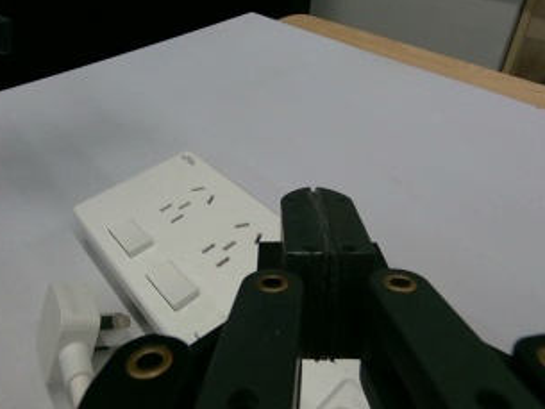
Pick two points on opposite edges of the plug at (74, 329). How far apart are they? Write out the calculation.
Actual size ≈ 3.8 cm
Opposite edges: (44, 377), (93, 300)
Size in pixels = √((93 - 44)² + (377 - 300)²) = 91 px
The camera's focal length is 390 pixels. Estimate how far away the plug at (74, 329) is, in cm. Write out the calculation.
Distance = focal length × actual size / size in pixels = 390 × 3.8 / 91 = 16.3 cm
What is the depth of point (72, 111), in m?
0.371
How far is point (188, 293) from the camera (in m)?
0.181
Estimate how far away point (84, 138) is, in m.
0.335
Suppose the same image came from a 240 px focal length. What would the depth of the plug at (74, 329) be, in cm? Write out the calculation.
Distance = focal length × actual size / size in pixels = 240 × 3.8 / 91 = 10.0 cm
